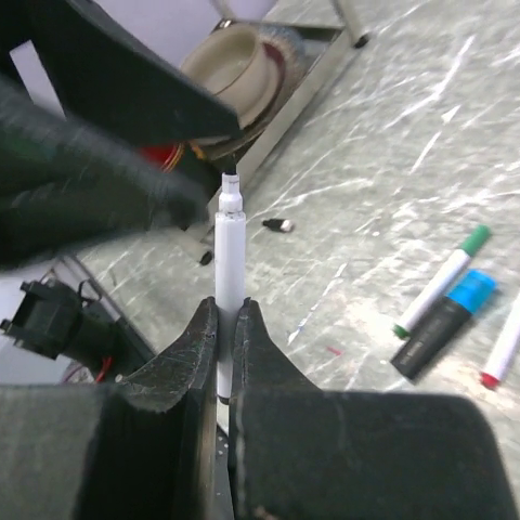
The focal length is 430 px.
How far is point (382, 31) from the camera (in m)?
0.61
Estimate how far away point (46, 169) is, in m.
0.12
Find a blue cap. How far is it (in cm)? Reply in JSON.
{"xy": [473, 289], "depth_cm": 34.5}
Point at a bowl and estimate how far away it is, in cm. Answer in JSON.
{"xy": [231, 65], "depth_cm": 65.7}
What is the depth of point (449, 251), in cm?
38.9
